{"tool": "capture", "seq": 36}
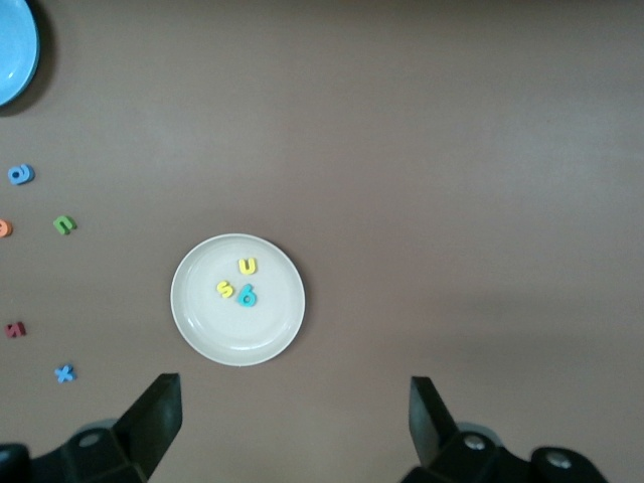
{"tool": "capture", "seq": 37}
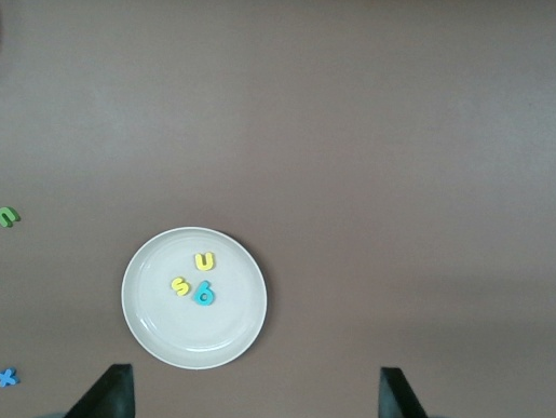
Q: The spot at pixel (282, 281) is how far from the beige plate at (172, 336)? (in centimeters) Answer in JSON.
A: {"answer_cm": 17.6}
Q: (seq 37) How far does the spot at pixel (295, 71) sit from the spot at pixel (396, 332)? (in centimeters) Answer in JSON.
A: {"answer_cm": 38.2}
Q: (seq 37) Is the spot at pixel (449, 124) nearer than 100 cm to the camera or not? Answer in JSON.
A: {"answer": true}
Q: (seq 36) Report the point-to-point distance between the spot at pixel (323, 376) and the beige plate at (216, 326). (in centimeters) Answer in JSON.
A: {"answer_cm": 18.3}
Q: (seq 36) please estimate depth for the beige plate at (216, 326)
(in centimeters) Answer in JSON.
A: {"answer_cm": 59.7}
